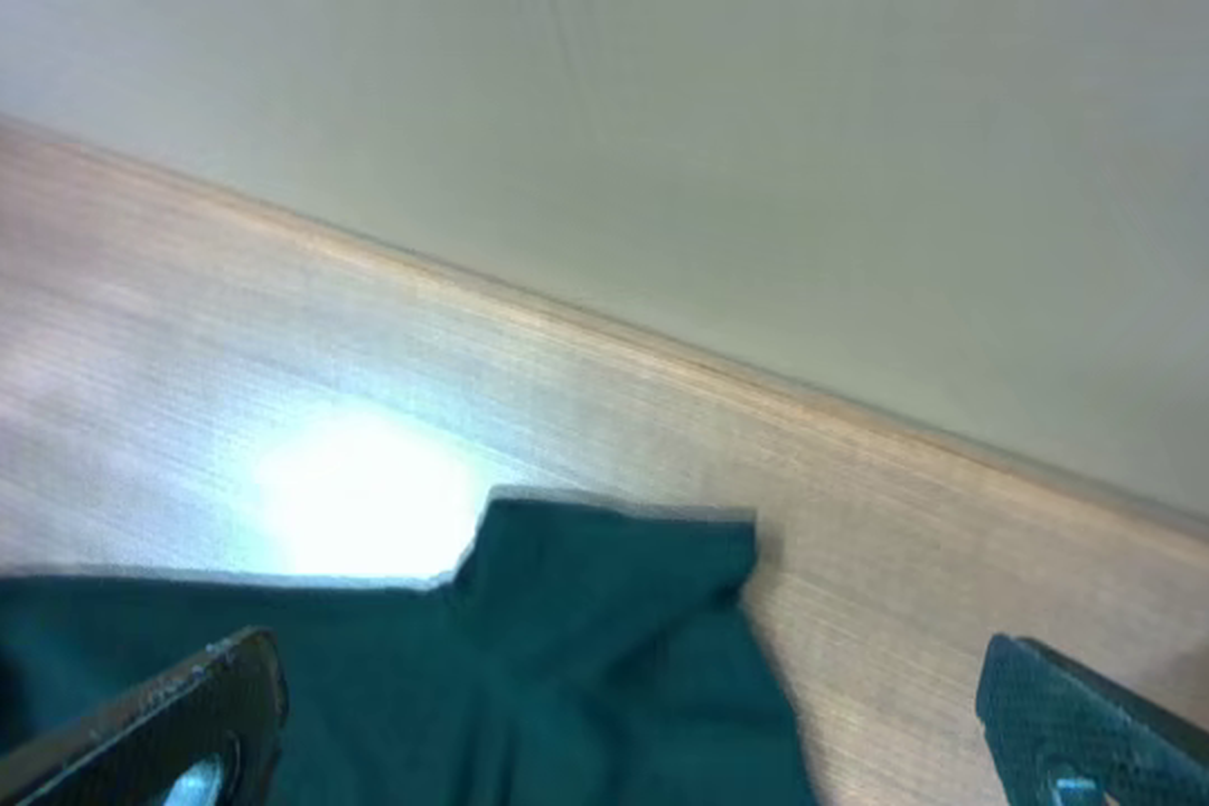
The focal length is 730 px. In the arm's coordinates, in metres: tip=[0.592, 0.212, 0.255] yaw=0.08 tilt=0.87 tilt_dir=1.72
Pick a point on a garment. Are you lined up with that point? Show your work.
Garment: pixel (556, 681)
Spot straight below the gripper: (698, 723)
Gap right in the picture: about -0.068 m
Gap up in the picture: about 0.018 m
Picture right, in the arm's axes = (cos(yaw), sin(yaw)) = (cos(0.08), sin(0.08)) = (0.997, 0.080)
Picture up, in the arm's axes = (-sin(yaw), cos(yaw)) = (-0.080, 0.997)
Move = gap right * picture right + gap up * picture up = -0.068 * (0.997, 0.080) + 0.018 * (-0.080, 0.997) = (-0.069, 0.013) m
New position = tip + move = (0.592, 0.212) + (-0.069, 0.013) = (0.523, 0.225) m
Length of the move = sqrt((-0.069)^2 + 0.013^2) = 0.070 m
Lined up (within 0.02 m)? 0.070 >= 0.02, so no
